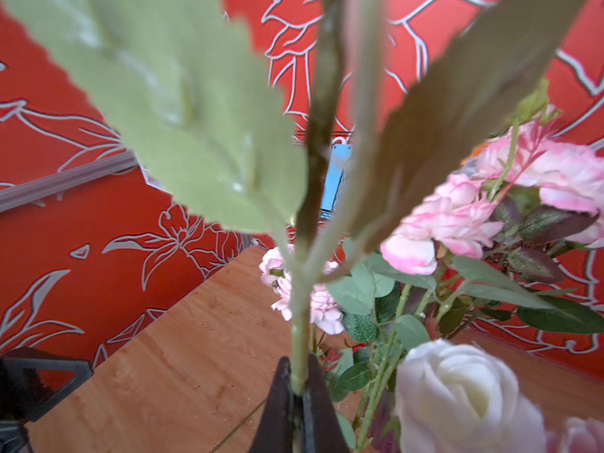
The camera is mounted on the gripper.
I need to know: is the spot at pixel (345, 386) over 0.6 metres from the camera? no
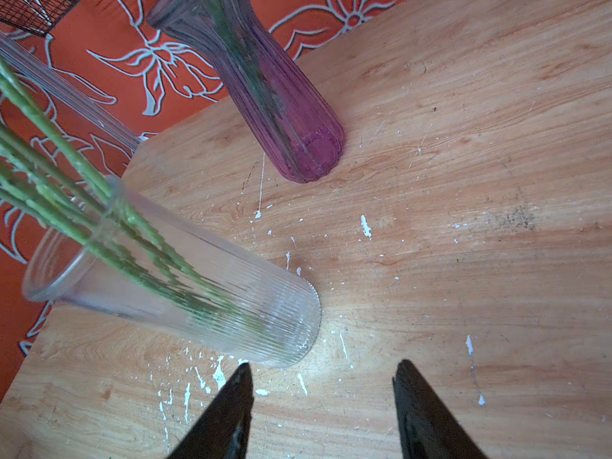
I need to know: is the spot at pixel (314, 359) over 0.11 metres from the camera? yes
